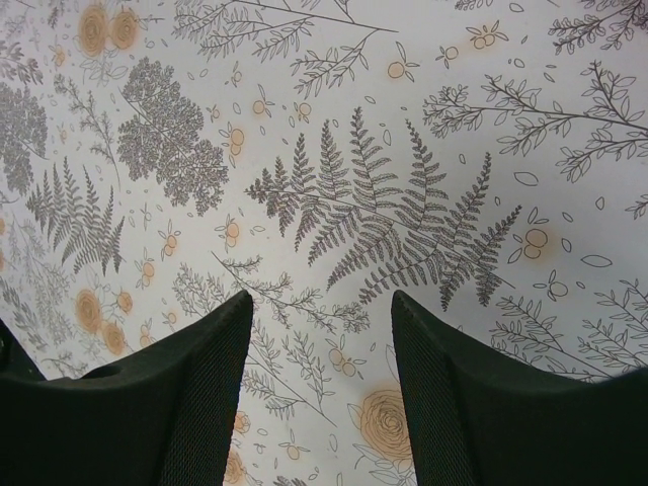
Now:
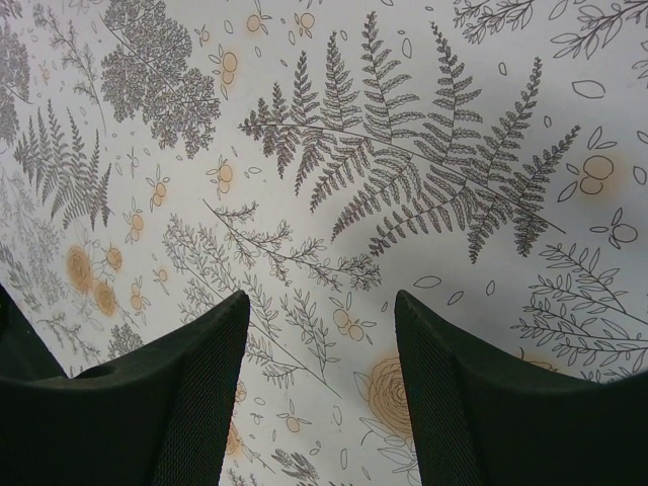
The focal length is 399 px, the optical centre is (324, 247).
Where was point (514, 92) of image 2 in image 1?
[471, 177]
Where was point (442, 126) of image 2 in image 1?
[417, 200]
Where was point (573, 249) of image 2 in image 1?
[521, 301]
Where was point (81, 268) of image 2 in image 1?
[90, 310]
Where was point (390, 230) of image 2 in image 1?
[376, 282]
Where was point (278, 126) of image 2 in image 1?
[280, 192]
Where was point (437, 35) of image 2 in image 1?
[411, 129]
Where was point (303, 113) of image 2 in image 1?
[301, 183]
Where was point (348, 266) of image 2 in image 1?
[341, 312]
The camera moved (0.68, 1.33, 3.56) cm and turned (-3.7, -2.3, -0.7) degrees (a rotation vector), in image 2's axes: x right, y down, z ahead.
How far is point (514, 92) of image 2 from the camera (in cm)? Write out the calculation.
Same point in image 1: (471, 177)
Lens distortion: small
Without the rotation = (471, 177) rotated by (3.7, 2.3, 0.7) degrees = (493, 151)
Parallax in y = 151 - 92 = 59 px
Pixels from centre = 151 - 247 = -96 px
Depth = (focal length * move down - pixels from centre * move ahead) / parallax = (399 * 1.33 - (-96) * 3.56) / 59 = (530.67 - (-341.76)) / 59 = 872.43 / 59 = 14.8 cm
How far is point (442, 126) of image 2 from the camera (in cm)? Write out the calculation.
Same point in image 1: (417, 200)
Lens distortion: small
Without the rotation = (417, 200) rotated by (3.7, 2.3, 0.7) degrees = (436, 174)
Parallax in y = 174 - 126 = 48 px
Pixels from centre = 174 - 247 = -73 px
Depth = (focal length * move down - pixels from centre * move ahead) / parallax = (399 * 1.33 - (-73) * 3.56) / 48 = (530.67 - (-259.88)) / 48 = 790.55 / 48 = 16.5 cm
